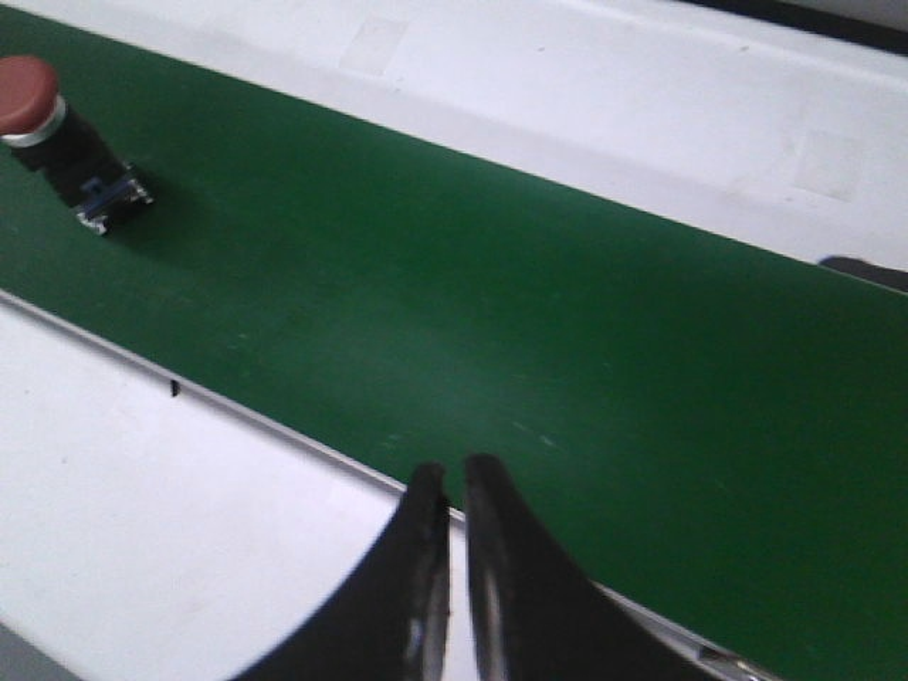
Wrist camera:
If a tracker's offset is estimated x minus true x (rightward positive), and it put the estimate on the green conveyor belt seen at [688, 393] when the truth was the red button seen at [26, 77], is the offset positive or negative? Positive
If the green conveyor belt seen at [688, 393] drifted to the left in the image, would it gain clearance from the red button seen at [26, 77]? No
